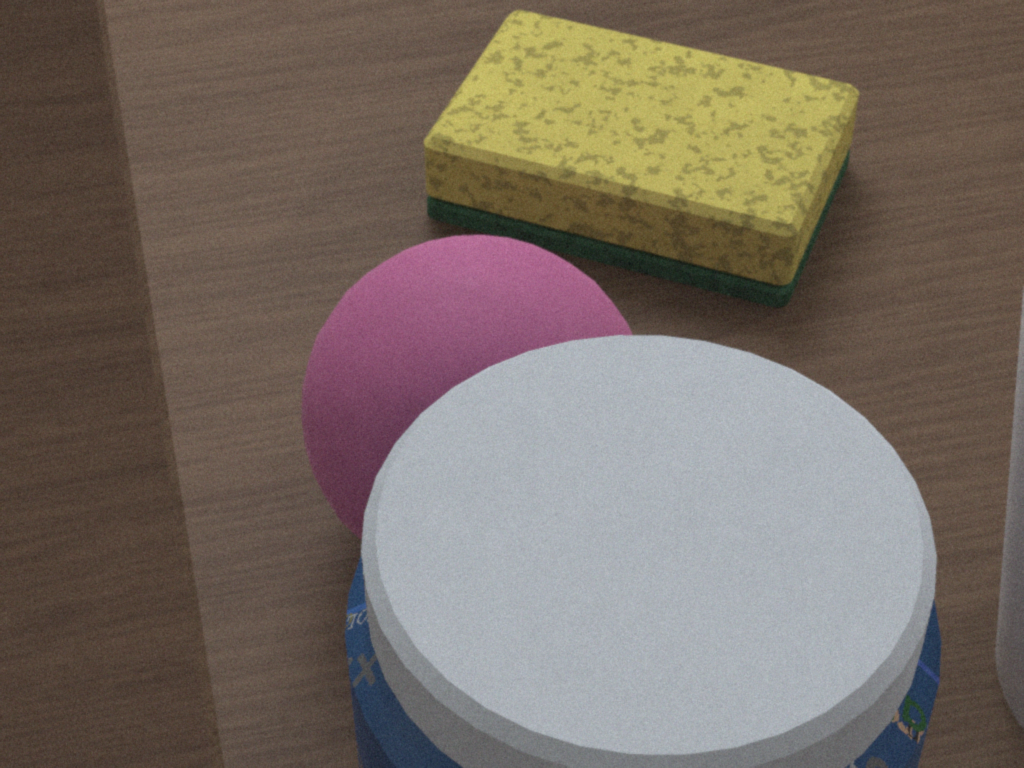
Straight-line distance, the spot at (949, 708) to the sponge at (643, 156)?
(a) 0.146 metres
(b) 0.233 metres
-> (a) 0.146 metres
Quick one: depth of the sponge at (643, 156)?
(a) 0.446 metres
(b) 0.225 metres
-> (a) 0.446 metres
Compare the spot at (98, 436) with the spot at (7, 157): which one is closer to the camera?
(a) the spot at (98, 436)
(b) the spot at (7, 157)
-> (a) the spot at (98, 436)
Depth of the spot at (529, 627) from the viewer?
(a) 0.443 metres
(b) 0.250 metres
(c) 0.141 metres
-> (b) 0.250 metres
Work out how far the spot at (807, 283) is from the camera's viewpoint.
(a) 0.207 metres
(b) 0.452 metres
(c) 0.095 metres
-> (b) 0.452 metres
Give the 3D distance separating the spot at (807, 283) and the spot at (848, 694).
(a) 0.220 metres
(b) 0.612 metres
(c) 0.309 metres
(d) 0.435 metres
-> (a) 0.220 metres
Please tell me the depth of the spot at (819, 56) as seen from the camera.
(a) 0.300 metres
(b) 0.875 metres
(c) 0.513 metres
(d) 1.493 metres
-> (c) 0.513 metres
If you measured straight from the spot at (98, 436) to the spot at (529, 627) with a ruler, what would you get?
(a) 1.147 metres
(b) 0.774 metres
-> (a) 1.147 metres
